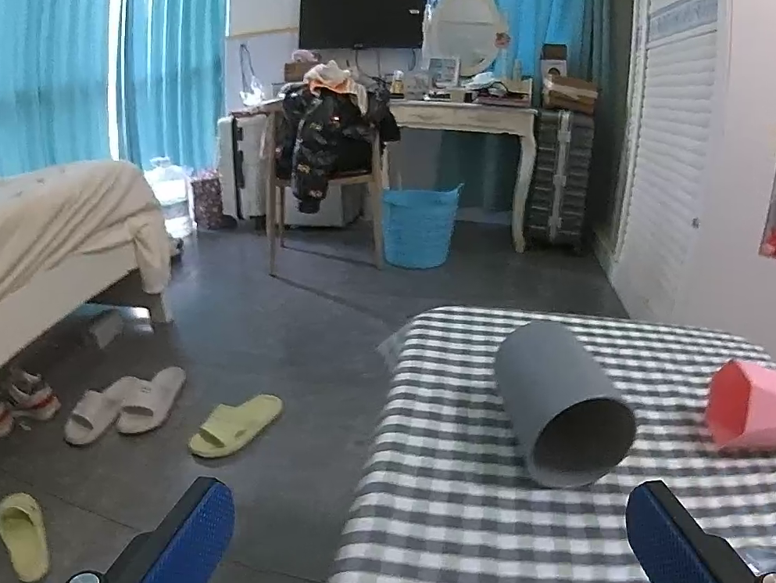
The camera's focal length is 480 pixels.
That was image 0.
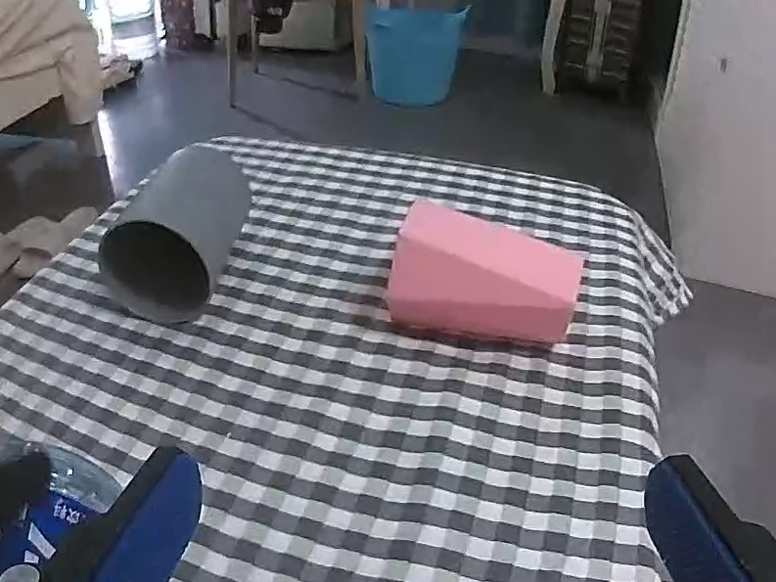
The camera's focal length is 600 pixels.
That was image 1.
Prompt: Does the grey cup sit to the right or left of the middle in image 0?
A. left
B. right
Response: B

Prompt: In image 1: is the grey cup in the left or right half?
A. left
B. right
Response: A

